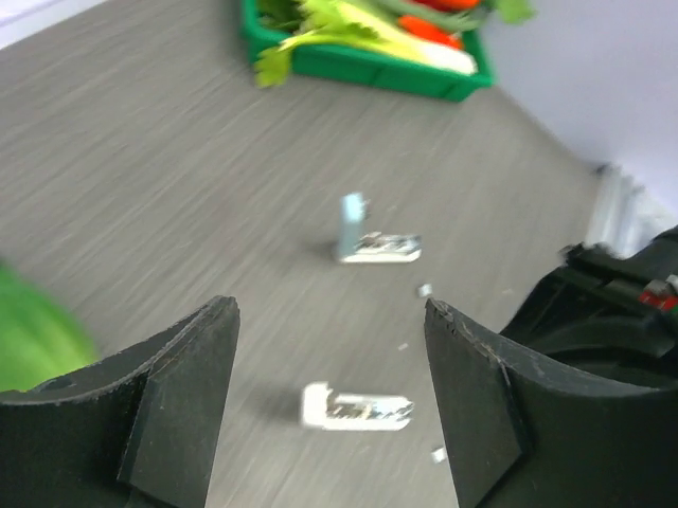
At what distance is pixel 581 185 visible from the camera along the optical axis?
70.7 centimetres

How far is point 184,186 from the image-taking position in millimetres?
429

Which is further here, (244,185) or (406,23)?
(406,23)

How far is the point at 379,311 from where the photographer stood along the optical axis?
46.4 centimetres

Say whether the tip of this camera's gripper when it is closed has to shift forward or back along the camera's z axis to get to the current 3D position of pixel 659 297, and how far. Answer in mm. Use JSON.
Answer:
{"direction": "forward", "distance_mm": 67}

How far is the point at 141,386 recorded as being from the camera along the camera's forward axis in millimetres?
75

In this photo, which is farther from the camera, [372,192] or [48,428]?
[372,192]

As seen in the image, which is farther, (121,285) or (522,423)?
(121,285)

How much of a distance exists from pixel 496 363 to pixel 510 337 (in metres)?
0.225

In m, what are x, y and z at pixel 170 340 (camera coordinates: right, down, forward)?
(-0.041, 0.020, 0.100)

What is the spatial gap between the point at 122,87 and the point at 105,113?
0.131 feet

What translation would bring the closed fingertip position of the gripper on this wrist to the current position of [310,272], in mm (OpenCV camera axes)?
(-28, -1, 300)

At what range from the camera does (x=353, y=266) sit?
47.2 centimetres

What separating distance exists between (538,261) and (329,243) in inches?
12.71

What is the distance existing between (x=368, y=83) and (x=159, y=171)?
316mm

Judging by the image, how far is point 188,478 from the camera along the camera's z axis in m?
0.098

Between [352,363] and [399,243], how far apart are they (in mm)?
147

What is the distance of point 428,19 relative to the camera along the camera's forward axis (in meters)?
0.582

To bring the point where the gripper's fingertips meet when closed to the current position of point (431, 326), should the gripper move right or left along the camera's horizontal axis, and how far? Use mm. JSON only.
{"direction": "right", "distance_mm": 34}

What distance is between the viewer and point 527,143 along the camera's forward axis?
2.264ft

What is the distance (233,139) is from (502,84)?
0.513 metres

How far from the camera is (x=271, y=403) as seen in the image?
1.262 feet

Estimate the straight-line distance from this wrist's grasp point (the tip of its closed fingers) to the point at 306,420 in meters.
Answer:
0.171

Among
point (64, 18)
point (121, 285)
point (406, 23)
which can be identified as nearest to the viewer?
point (121, 285)

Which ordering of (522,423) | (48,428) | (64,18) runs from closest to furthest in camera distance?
(48,428), (522,423), (64,18)

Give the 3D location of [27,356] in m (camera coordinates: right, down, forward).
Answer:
(-0.209, 0.067, 0.275)

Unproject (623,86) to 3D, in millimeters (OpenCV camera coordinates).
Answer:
(463, -278, 671)
